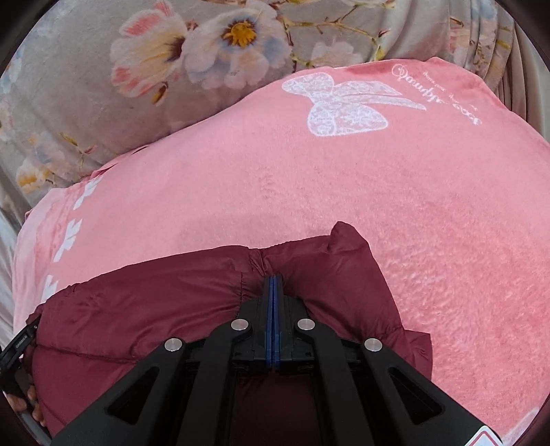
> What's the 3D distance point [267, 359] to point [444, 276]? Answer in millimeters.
~115 mm.
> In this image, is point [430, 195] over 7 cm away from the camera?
Yes.
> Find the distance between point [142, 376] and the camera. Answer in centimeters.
~4.6 cm.
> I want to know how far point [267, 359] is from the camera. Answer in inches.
~2.5 in.
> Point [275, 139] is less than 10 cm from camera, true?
No.
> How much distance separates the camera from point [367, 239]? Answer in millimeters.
~134 mm.
